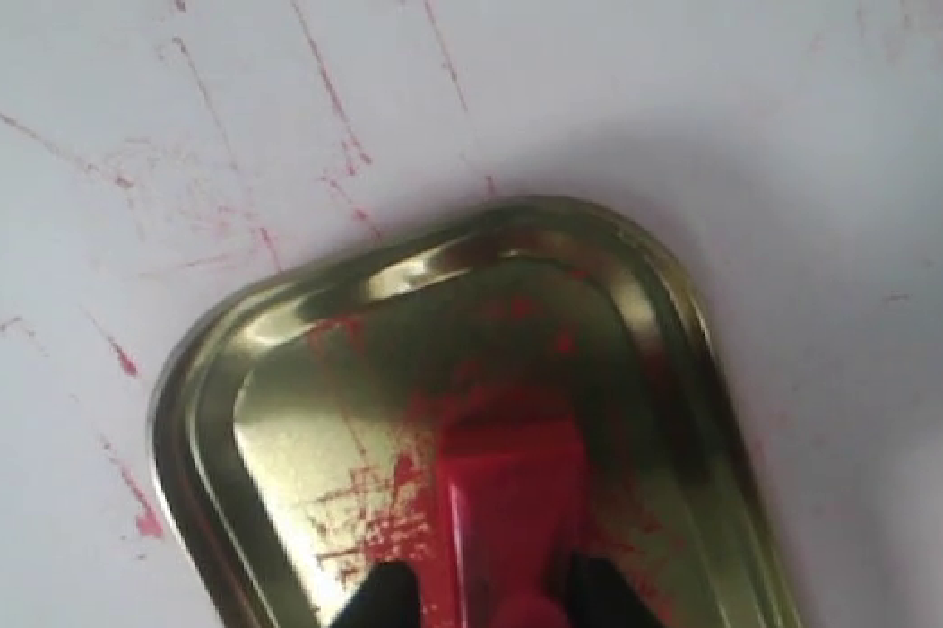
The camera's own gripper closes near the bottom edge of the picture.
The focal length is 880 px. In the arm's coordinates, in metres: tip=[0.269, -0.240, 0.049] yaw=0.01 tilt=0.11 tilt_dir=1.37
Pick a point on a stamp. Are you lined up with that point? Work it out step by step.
Stamp: pixel (510, 492)
Where the gripper would land: (491, 623)
Error right in the picture ~ 0.003 m
Error up in the picture ~ 0.016 m
Picture right, in the arm's axes = (cos(yaw), sin(yaw)) = (cos(0.01), sin(0.01)) = (1.000, 0.010)
Picture up, in the arm's axes = (-sin(yaw), cos(yaw)) = (-0.010, 1.000)
Move = error right * picture right + error up * picture up = 0.003 * (1.000, 0.010) + 0.016 * (-0.010, 1.000) = (0.003, 0.016) m
Goal = tip + move = (0.269, -0.240) + (0.003, 0.016) = (0.272, -0.224) m
Distance to move = sqrt(0.003**2 + 0.016**2) = 0.016 m
Lined up (within 0.02 m)? 0.016 < 0.02, so yes
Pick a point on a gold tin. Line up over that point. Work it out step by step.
Gold tin: pixel (196, 447)
Where the gripper would land: (491, 623)
Error right in the picture ~ -0.046 m
Error up in the picture ~ 0.017 m
Picture right, in the arm's axes = (cos(yaw), sin(yaw)) = (cos(0.01), sin(0.01)) = (1.000, 0.010)
Picture up, in the arm's axes = (-sin(yaw), cos(yaw)) = (-0.010, 1.000)
Move = error right * picture right + error up * picture up = -0.046 * (1.000, 0.010) + 0.017 * (-0.010, 1.000) = (-0.046, 0.017) m
Goal = tip + move = (0.269, -0.240) + (-0.046, 0.017) = (0.223, -0.223) m
Distance to move = sqrt((-0.046)**2 + 0.017**2) = 0.049 m
Already lined up (within 0.02 m)? 0.049 >= 0.02, so no
